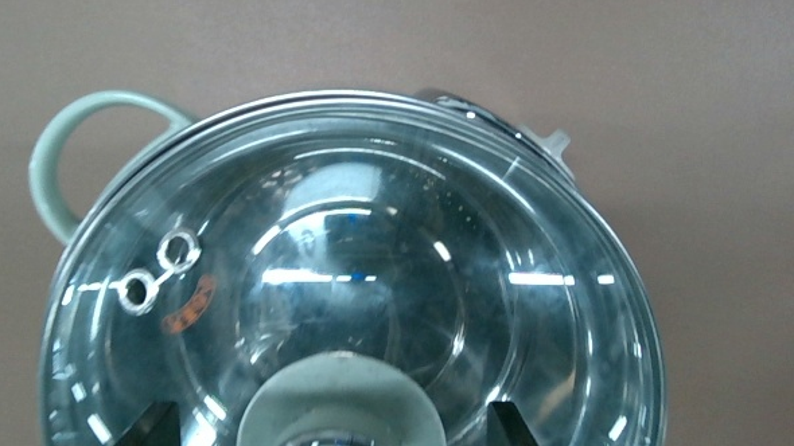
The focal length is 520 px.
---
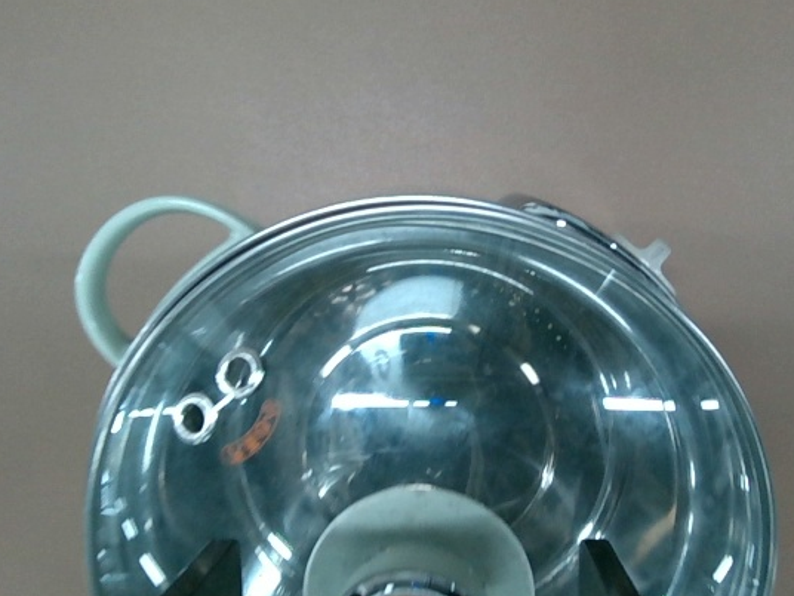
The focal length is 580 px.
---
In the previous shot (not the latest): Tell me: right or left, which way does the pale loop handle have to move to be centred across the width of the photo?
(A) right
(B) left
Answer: A
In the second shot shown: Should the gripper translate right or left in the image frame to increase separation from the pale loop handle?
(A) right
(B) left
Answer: A
